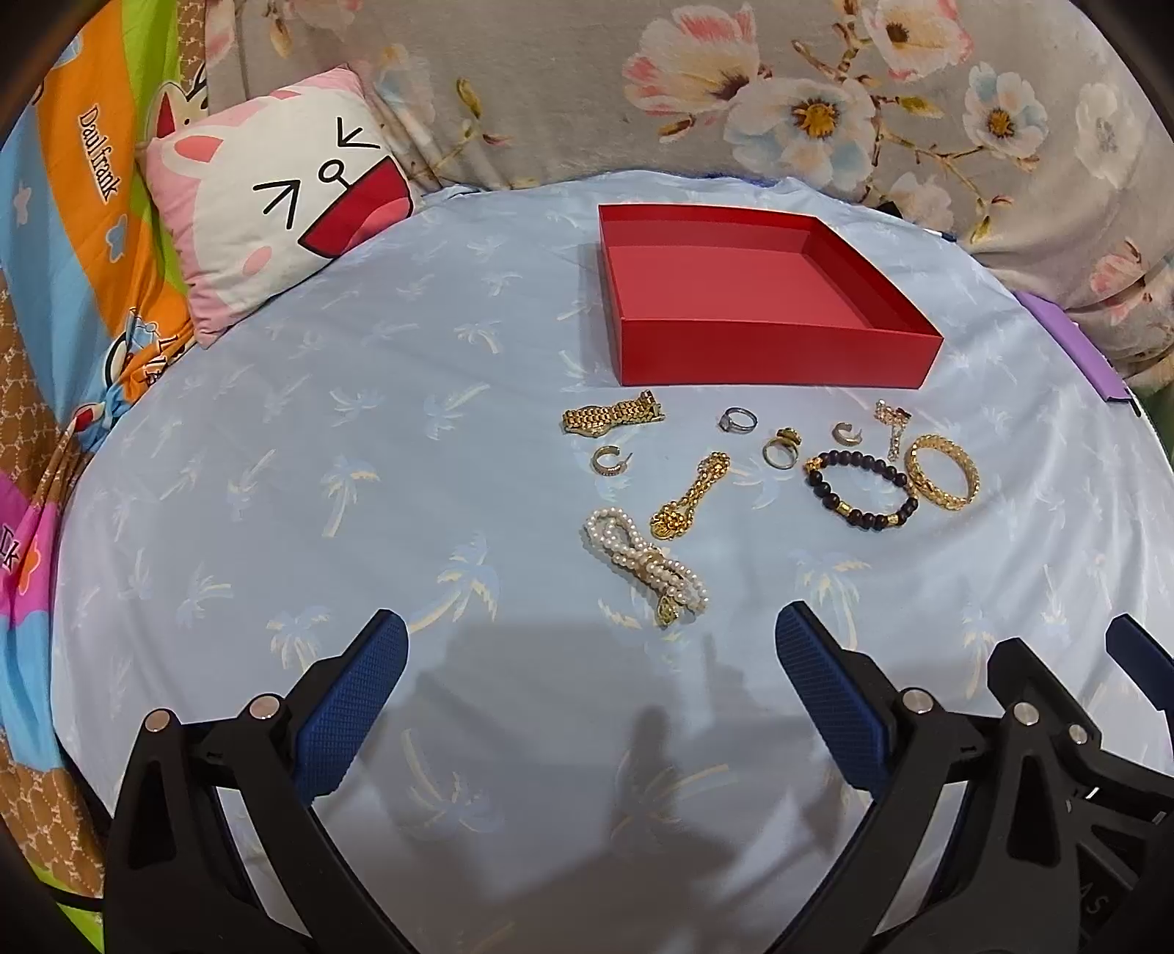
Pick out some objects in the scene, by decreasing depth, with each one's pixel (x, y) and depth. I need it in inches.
1. red box: [701, 294]; 14.0 in
2. gold pendant: [588, 421]; 10.0 in
3. gold ring: [841, 431]; 9.9 in
4. gold bangle: [916, 477]; 8.7 in
5. black bead bracelet: [822, 489]; 8.5 in
6. gold bracelet: [674, 518]; 8.4 in
7. pearl necklace: [610, 530]; 8.1 in

